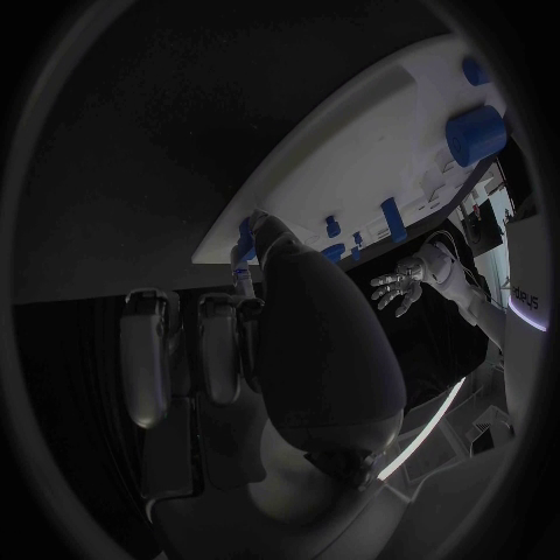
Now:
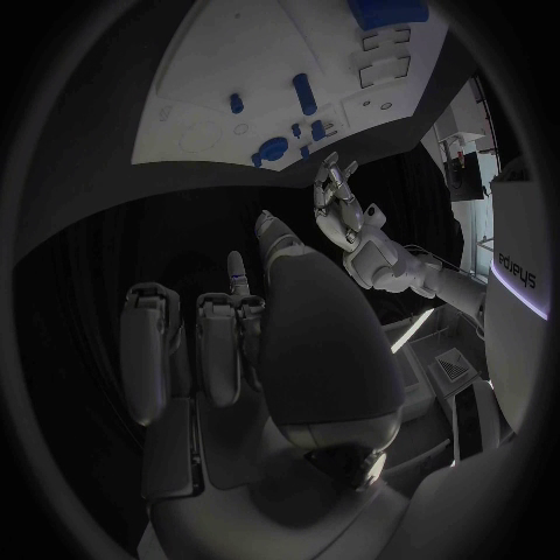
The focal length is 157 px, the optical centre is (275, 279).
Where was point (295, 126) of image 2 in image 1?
[357, 234]
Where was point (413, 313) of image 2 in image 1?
[449, 385]
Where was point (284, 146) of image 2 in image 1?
[342, 251]
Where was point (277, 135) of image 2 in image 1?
[338, 242]
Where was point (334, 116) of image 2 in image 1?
hidden
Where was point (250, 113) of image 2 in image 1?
hidden
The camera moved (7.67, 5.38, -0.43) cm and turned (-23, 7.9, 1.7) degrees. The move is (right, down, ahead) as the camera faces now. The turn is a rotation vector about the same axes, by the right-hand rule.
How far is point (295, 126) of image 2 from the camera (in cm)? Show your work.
Same point in image 1: (357, 234)
Lens distortion: too large to triangulate
Depth ≈ 22.9 cm
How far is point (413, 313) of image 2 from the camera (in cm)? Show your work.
Same point in image 1: (449, 385)
Lens distortion: too large to triangulate
Depth ≈ 107.3 cm
